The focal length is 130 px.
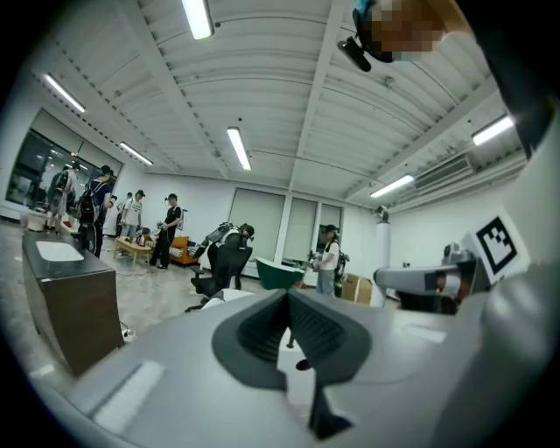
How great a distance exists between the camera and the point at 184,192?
143.70 inches

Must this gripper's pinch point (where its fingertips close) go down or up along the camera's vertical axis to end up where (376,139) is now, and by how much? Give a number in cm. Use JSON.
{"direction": "up", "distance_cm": 138.7}

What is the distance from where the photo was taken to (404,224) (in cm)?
286.5

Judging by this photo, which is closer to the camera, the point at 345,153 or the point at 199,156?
the point at 345,153

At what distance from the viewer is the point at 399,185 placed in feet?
6.640

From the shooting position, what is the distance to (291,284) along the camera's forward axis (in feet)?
9.298

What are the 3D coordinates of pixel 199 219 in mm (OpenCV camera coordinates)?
(-2503, -151, 3580)

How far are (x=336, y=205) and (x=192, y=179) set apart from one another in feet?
15.513

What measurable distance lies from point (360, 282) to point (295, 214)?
2449 mm

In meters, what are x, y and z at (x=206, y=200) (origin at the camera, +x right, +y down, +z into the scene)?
(-2.308, -0.719, 3.686)

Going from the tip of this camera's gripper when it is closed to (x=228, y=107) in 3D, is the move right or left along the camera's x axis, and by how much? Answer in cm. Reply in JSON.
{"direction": "left", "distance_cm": 78.9}

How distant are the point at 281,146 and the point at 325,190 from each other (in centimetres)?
200.4

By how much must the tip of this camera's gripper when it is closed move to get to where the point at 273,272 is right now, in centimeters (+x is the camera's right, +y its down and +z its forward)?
(-20.2, 100.6, 266.6)

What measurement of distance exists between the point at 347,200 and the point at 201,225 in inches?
175.50

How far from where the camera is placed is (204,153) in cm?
275.8

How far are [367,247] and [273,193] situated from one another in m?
3.386

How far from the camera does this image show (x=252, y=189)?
12.714 ft

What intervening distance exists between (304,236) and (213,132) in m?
3.359

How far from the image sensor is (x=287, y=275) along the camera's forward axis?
2.836 m

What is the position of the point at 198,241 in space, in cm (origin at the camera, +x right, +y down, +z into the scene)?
(-247.2, 49.7, 347.9)

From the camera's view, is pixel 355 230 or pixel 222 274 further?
pixel 355 230

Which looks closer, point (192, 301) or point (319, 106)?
point (319, 106)

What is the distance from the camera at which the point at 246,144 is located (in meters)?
2.344

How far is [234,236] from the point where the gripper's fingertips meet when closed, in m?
1.418

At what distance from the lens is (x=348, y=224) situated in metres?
3.774

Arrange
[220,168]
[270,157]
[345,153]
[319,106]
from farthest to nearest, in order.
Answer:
[220,168] > [270,157] > [345,153] > [319,106]

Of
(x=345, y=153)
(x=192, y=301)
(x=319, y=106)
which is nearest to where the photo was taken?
(x=319, y=106)
